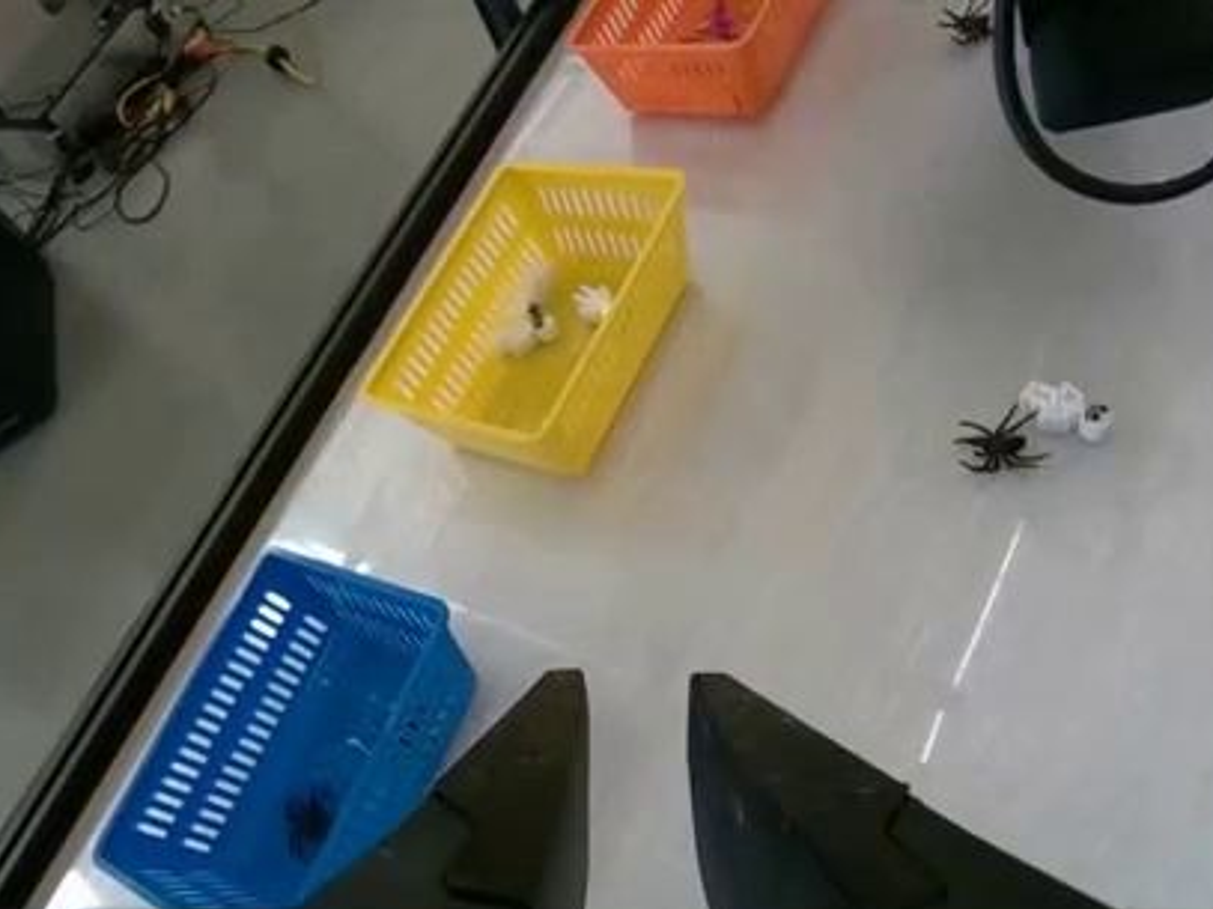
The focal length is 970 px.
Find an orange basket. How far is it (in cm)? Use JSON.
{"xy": [692, 58], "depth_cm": 49.1}
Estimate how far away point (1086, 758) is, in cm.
31.7
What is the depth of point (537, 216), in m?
0.513
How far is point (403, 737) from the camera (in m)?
0.381
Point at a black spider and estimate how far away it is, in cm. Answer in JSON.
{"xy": [996, 445], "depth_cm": 37.6}
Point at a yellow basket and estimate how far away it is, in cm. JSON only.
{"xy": [573, 225], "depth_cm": 50.8}
